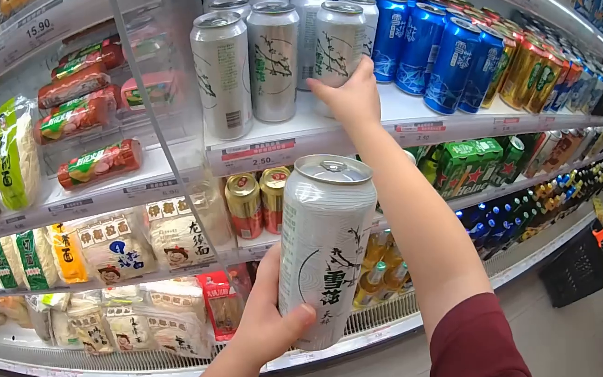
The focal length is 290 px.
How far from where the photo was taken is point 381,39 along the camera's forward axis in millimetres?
429

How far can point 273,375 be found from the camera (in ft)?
2.986

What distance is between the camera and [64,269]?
1.632ft

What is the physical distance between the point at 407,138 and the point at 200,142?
1.021ft

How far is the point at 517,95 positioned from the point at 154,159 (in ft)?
2.396

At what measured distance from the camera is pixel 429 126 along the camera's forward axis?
432mm

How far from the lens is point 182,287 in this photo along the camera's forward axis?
0.728 metres

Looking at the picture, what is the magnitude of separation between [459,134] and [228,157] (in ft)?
1.298

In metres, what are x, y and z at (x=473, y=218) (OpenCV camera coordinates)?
(0.597, 0.097, 0.859)

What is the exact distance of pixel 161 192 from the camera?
15.05 inches

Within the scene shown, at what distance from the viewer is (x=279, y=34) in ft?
1.022

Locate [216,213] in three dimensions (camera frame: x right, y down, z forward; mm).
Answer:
(-164, 48, 534)

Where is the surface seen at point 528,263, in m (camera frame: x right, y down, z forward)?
(1.099, 0.342, 1.024)

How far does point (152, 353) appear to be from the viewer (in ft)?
2.414

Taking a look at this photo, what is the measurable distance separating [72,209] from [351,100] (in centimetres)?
44.5

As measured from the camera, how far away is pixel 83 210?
35.7 cm
